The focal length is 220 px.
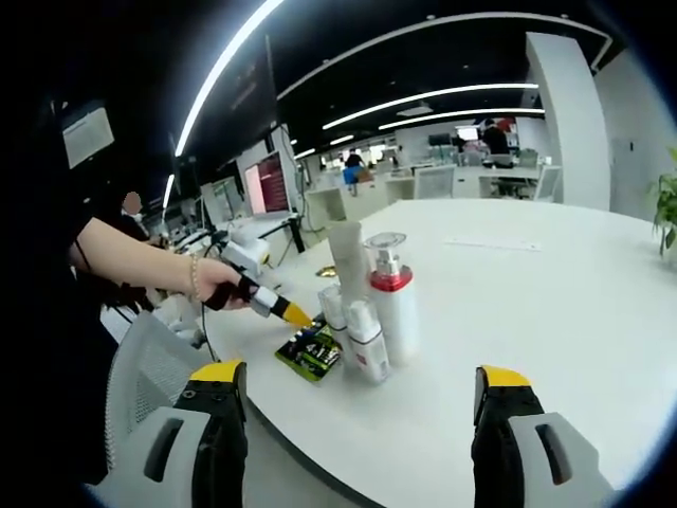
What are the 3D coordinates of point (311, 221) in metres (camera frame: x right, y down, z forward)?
(-0.714, -0.725, 3.932)

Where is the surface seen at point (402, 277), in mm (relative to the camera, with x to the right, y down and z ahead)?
(52, 16, 222)

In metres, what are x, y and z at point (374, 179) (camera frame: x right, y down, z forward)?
(0.352, -1.212, 3.100)

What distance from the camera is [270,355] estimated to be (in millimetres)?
334

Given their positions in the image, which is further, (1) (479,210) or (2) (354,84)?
(2) (354,84)

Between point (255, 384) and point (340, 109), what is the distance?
18.559 ft

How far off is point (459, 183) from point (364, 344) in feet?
8.064

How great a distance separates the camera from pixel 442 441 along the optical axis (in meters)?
0.154

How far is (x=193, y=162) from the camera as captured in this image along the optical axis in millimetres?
1211

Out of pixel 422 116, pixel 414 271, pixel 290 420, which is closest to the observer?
pixel 290 420

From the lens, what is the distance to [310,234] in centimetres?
394.9

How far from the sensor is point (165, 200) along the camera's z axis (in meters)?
3.851

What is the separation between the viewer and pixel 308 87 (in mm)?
3194

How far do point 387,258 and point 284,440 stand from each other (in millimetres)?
247

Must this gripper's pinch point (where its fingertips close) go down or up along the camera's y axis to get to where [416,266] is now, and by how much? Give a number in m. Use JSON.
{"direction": "up", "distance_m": 0.045}

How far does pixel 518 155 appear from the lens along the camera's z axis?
9.372 feet

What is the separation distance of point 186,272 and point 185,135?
3975 mm

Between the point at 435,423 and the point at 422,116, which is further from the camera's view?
the point at 422,116

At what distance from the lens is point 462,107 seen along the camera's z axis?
3.991 meters

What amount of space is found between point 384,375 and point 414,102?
5879 mm

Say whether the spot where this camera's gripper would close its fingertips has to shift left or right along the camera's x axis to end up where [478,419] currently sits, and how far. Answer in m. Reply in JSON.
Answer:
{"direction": "right", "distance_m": 0.041}

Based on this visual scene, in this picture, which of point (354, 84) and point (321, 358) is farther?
point (354, 84)

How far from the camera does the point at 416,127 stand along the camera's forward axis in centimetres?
482.5

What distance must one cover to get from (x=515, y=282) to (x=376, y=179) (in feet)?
9.857

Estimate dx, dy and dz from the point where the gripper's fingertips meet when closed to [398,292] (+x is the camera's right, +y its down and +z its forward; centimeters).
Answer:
(3.6, -2.4, 9.2)

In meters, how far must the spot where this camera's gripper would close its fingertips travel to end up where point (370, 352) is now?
0.100

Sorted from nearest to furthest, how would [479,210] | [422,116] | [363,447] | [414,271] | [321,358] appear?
1. [363,447]
2. [321,358]
3. [414,271]
4. [479,210]
5. [422,116]
